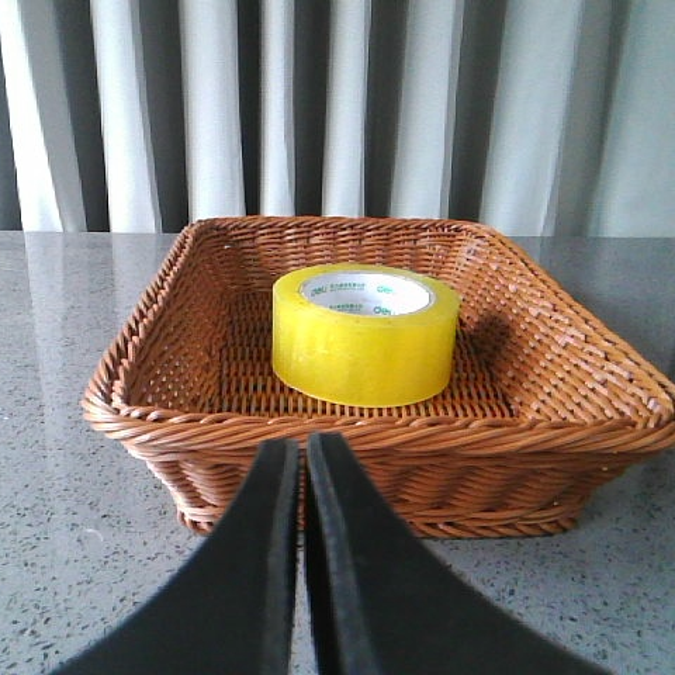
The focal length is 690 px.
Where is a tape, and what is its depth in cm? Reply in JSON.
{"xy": [363, 336], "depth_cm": 36.0}
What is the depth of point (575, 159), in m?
0.783
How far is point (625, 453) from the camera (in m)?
0.251
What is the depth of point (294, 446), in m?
0.106
